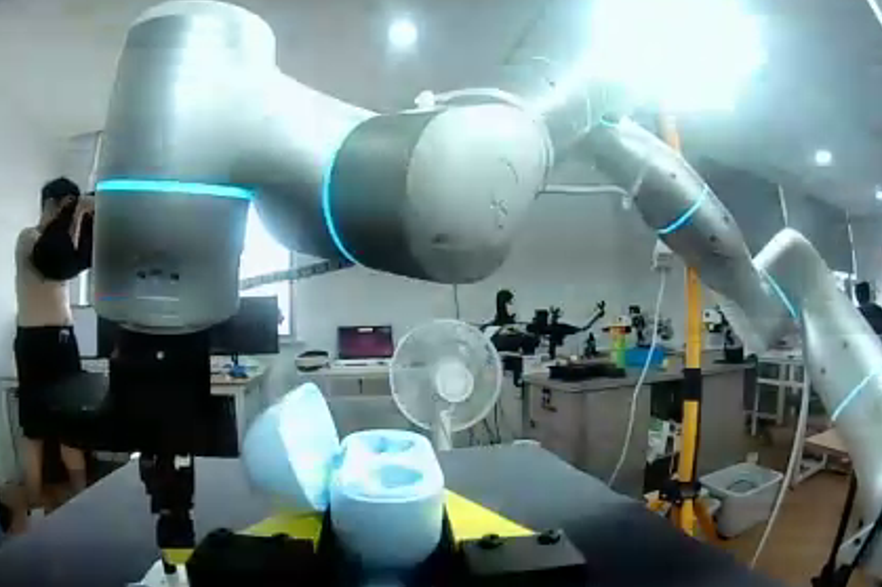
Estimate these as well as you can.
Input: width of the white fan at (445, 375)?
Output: approx. 12.4 inches
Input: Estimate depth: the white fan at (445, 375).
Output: approx. 45.0 inches
